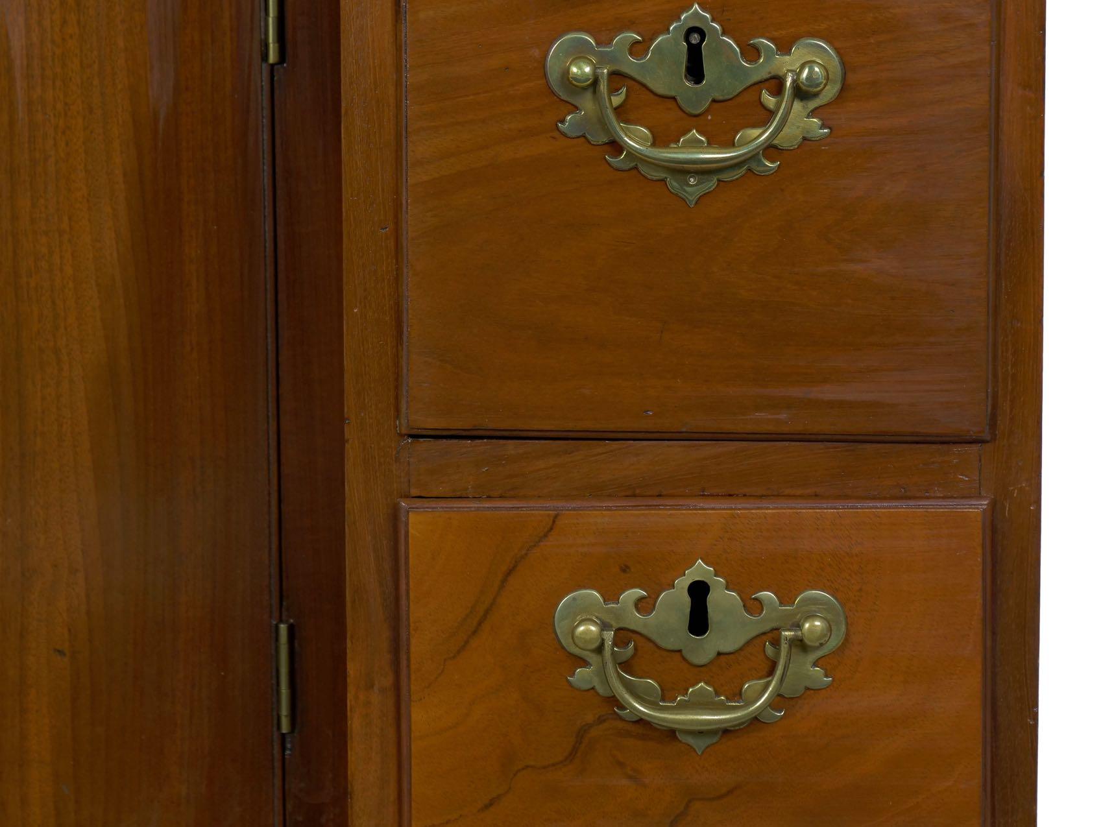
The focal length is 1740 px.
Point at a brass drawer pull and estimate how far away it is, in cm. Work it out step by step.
Pixel: (701, 648)
Opposite edges: (559, 642), (835, 648)
Size in the image = √((835 − 559)² + (648 − 642)²) = 276 px
True size ≈ 9.8 cm
Distance = focal length × true size ÷ size in the image = 1740 × 9.8 ÷ 276 = 61.8 cm
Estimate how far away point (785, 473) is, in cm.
62.1
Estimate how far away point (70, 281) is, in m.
0.720
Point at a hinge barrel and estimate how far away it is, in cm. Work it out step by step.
Pixel: (283, 678)
Opposite edges: (283, 621), (285, 733)
Size in the image = √((285 − 283)² + (733 − 621)²) = 112 px
True size ≈ 4.8 cm
Distance = focal length × true size ÷ size in the image = 1740 × 4.8 ÷ 112 = 74.6 cm
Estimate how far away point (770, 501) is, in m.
0.621
